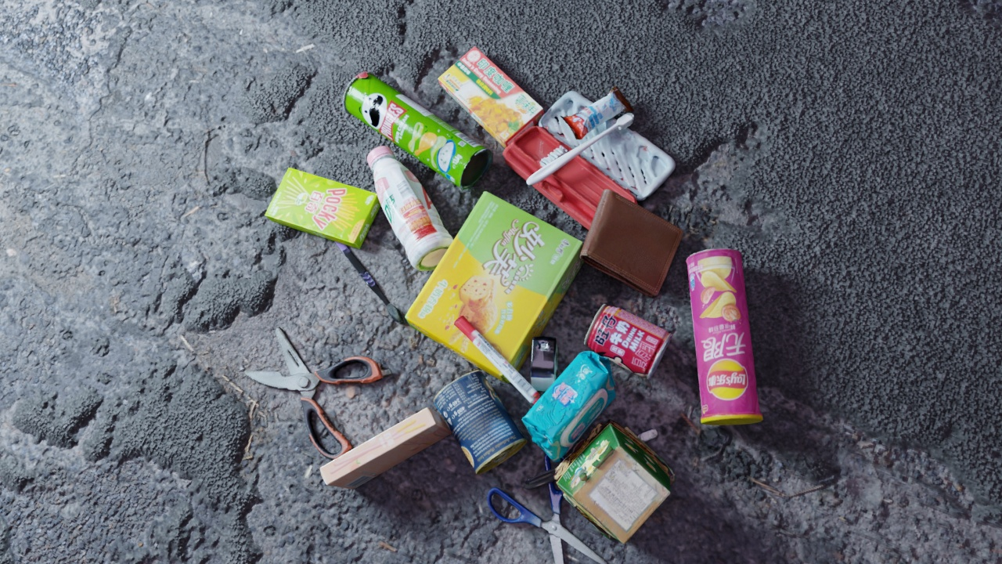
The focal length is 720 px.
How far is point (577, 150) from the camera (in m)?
0.977
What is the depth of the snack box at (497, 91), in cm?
106.6
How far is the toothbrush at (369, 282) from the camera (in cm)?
103.2
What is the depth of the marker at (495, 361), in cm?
89.0
